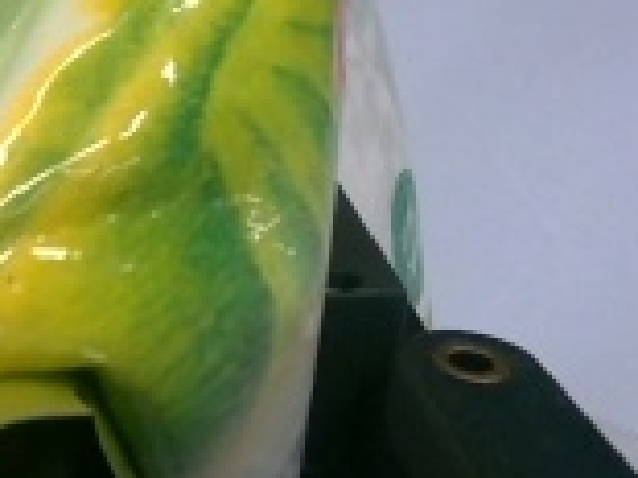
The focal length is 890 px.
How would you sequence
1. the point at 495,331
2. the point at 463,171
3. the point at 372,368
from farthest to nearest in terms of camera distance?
the point at 463,171, the point at 495,331, the point at 372,368

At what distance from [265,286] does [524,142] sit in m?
0.321

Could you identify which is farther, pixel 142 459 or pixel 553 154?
pixel 553 154

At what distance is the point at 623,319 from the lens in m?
0.315

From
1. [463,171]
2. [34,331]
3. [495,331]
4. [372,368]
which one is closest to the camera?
[34,331]

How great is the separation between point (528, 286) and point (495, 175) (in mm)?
56

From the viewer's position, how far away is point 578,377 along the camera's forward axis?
29.8cm

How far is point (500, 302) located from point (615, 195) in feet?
0.229

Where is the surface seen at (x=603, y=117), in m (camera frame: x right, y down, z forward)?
(0.108, -0.049, 0.387)

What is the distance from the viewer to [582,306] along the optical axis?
1.044 ft

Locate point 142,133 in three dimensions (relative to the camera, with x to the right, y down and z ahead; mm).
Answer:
(-13, -8, 63)

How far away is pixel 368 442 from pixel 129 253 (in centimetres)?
3.4

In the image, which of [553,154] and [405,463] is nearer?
[405,463]

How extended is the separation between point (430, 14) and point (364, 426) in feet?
1.243

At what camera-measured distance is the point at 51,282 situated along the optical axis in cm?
6.0

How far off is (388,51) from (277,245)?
0.362m

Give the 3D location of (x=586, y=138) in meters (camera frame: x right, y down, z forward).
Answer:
(0.100, -0.040, 0.379)

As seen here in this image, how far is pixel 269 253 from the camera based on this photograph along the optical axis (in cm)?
6.8

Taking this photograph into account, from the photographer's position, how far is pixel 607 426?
0.942 ft

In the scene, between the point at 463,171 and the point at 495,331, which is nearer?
the point at 495,331

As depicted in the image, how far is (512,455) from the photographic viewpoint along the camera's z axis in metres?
0.067

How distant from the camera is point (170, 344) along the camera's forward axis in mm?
63

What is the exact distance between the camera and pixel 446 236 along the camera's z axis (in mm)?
338
